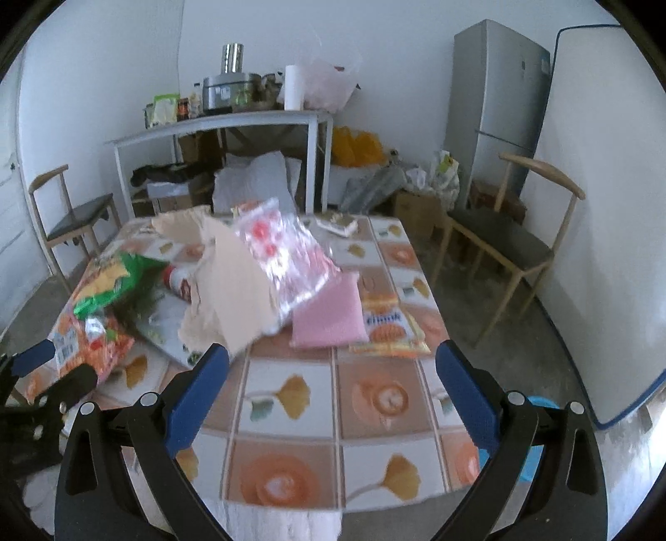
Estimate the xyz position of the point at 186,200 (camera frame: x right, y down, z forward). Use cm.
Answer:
(-78.6, -40.8, 120.6)

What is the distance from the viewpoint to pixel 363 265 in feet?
1.464

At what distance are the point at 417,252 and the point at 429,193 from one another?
15.24 inches

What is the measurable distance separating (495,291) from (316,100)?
1.247 meters

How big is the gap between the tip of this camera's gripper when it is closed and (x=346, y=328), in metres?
0.159

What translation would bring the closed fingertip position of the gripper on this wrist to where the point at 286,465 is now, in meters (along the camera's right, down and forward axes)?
(-0.040, 0.132, 0.050)

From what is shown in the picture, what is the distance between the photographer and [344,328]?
0.285 m

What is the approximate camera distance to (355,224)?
1.776 feet

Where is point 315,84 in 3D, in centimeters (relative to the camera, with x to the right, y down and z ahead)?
(-5.3, -70.5, 75.6)

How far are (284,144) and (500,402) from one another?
1996 millimetres

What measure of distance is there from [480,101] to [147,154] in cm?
230.3

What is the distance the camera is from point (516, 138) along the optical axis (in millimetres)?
1209

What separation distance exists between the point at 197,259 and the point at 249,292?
263mm

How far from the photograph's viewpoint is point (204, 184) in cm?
129.7

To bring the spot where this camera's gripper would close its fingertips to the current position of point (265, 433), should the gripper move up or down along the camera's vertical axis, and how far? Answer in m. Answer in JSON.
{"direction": "down", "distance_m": 0.114}

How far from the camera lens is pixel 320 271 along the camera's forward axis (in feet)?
0.953

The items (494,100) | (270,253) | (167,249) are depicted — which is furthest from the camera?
(494,100)

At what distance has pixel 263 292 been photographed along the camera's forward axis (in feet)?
0.790

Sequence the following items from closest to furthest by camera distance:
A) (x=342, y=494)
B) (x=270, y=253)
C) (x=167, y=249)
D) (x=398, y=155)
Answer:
1. (x=342, y=494)
2. (x=270, y=253)
3. (x=167, y=249)
4. (x=398, y=155)

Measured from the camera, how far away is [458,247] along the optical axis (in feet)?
4.603

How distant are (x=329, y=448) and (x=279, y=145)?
6.401 feet

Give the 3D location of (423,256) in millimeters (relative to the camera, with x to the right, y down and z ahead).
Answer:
(533, -101, 1387)

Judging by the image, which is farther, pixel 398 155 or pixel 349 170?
pixel 398 155

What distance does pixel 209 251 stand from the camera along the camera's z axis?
0.259m

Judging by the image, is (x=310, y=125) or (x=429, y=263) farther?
(x=429, y=263)

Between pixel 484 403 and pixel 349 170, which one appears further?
pixel 349 170

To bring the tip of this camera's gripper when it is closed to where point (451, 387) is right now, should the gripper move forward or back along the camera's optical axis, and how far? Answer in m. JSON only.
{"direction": "back", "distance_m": 0.040}
